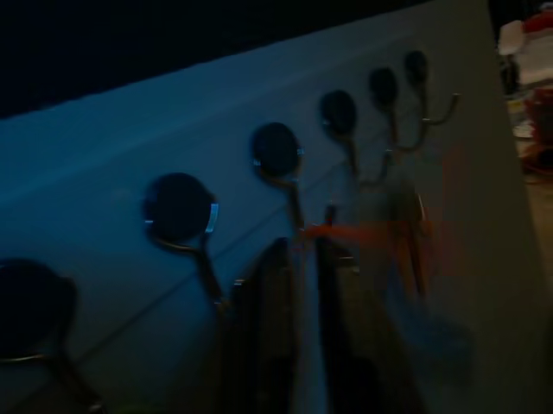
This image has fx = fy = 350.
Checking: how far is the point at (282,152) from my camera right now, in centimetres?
About 12.0 centimetres

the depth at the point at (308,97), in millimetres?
About 133 millimetres

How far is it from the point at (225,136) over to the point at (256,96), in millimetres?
About 21 millimetres

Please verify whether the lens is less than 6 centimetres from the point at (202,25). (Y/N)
N

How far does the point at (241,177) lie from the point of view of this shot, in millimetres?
About 109 millimetres

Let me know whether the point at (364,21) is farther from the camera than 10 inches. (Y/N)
N

